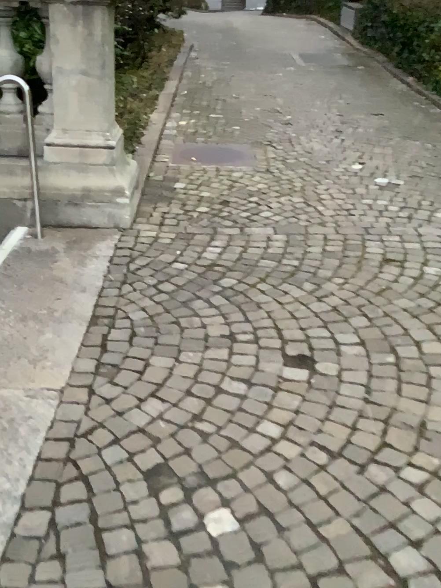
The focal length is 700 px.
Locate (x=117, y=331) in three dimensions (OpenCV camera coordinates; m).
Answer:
(-0.45, 0.16, 3.07)

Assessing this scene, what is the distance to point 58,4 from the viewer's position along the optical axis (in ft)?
12.4

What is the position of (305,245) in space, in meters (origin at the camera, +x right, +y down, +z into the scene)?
(0.49, -0.28, 4.03)

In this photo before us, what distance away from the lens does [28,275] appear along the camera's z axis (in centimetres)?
356

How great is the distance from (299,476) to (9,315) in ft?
5.18

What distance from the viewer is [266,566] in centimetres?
196

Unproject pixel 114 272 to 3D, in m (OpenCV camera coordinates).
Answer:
(-0.55, -0.11, 3.62)

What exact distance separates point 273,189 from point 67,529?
3.32 meters

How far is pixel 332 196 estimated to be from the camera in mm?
4820

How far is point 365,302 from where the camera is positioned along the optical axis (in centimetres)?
341

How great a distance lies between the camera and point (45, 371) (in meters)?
2.75

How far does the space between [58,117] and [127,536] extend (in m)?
2.74

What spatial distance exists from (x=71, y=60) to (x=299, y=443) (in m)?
2.62

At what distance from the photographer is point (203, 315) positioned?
10.7ft

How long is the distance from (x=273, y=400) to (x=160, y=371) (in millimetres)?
466

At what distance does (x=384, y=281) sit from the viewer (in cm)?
361

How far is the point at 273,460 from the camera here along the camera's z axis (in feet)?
7.73

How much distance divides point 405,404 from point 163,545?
3.59ft
